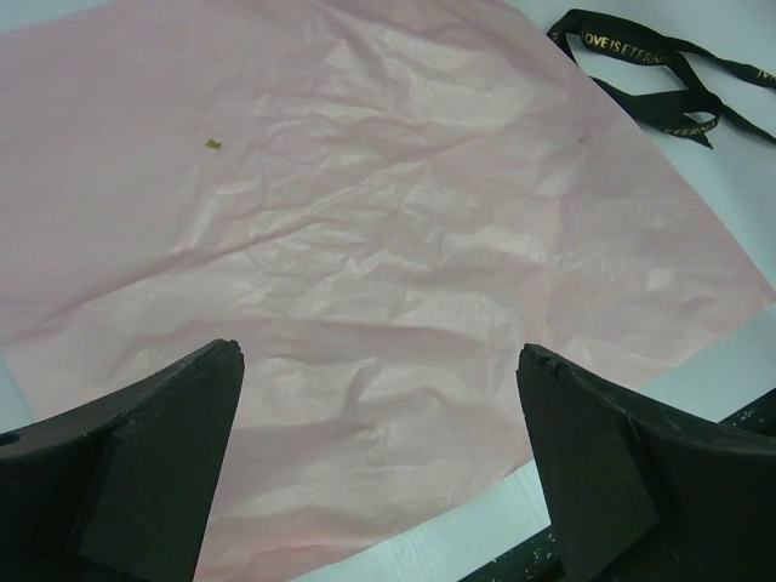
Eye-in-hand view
Compared with the jaws, the pink paper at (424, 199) is off to the right.
In the pointing direction, the distance still to close between the jaws and the pink paper is 10in.
